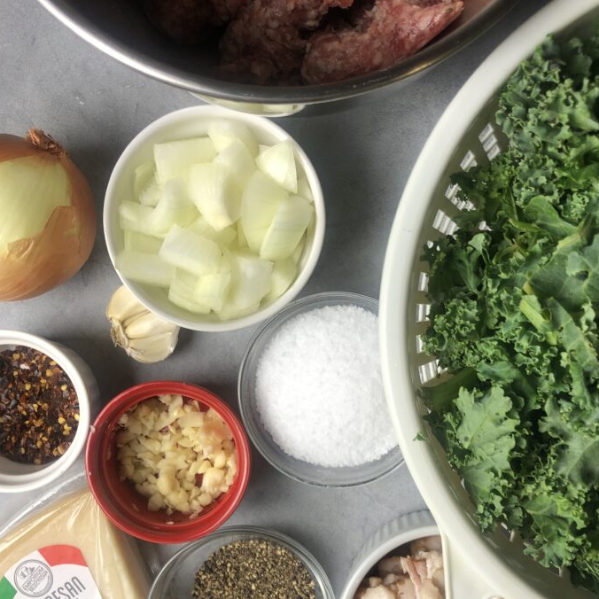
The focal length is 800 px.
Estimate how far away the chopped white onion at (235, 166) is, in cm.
36.0
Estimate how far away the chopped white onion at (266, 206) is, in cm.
36.1
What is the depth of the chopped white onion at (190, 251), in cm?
35.9
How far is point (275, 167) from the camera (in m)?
0.361
